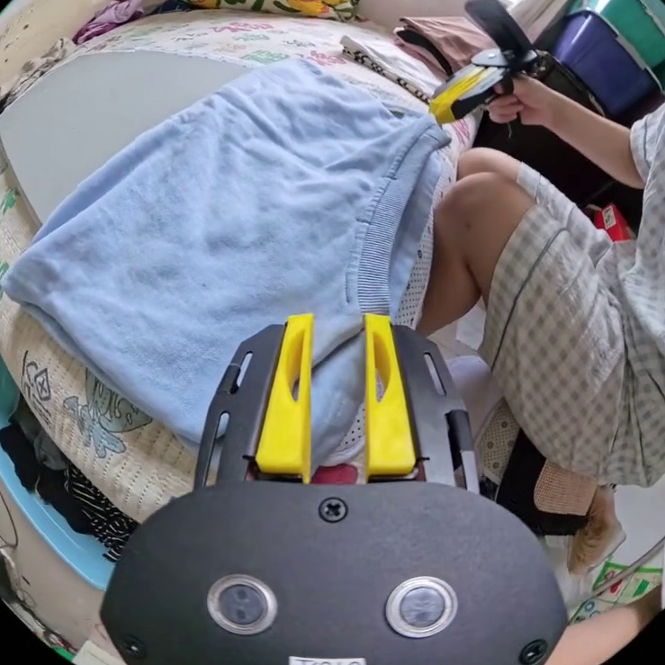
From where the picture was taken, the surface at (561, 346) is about 8.9 inches away.
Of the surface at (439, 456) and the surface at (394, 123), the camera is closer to the surface at (439, 456).
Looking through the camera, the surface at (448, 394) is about 3.1 inches away.
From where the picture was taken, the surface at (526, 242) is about 9.2 inches away.
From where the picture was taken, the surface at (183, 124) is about 7.5 inches away.
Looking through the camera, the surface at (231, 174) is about 8.1 inches away.
